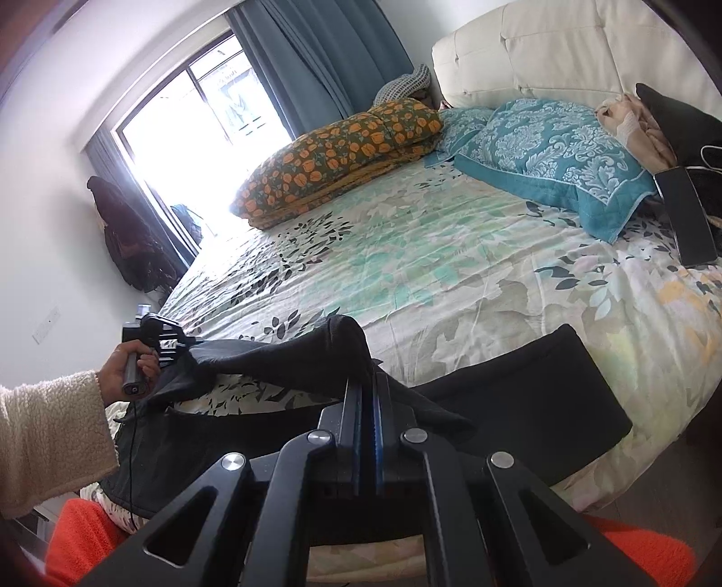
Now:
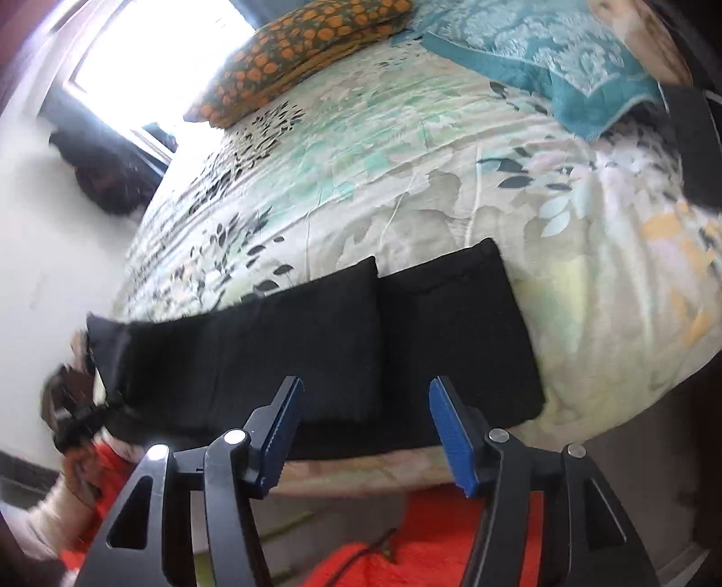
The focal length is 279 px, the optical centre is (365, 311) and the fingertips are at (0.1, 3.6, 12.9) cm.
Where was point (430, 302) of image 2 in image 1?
[525, 375]
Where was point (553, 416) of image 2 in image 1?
[631, 440]
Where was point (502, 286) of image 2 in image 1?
[583, 354]
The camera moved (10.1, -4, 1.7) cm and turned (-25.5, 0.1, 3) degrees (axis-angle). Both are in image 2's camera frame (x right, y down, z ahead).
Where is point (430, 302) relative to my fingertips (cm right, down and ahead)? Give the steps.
Same point in image 1: (525, 375)
Lens distortion: too large to triangulate
Depth ≈ 19.4 cm
Right of the camera ≈ 4.7 cm
Down from the camera ≈ -0.6 cm
From the fingertips = (right, down, depth) - fingertips = (4.7, -0.6, 19.4) - (0.1, 3.6, 12.9) = (4.6, -4.2, 6.5) cm
Would closing now pinch that exact spot? no
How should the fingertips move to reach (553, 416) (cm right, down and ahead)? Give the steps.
Same point in image 1: (631, 440)
Lens distortion: too large to triangulate
Depth ≈ 14.2 cm
Right of the camera ≈ 12.3 cm
Down from the camera ≈ 6.9 cm
From the fingertips = (right, down, depth) - fingertips = (12.3, 6.9, 14.2) - (0.1, 3.6, 12.9) = (12.2, 3.3, 1.3) cm
Would closing now pinch that exact spot? no
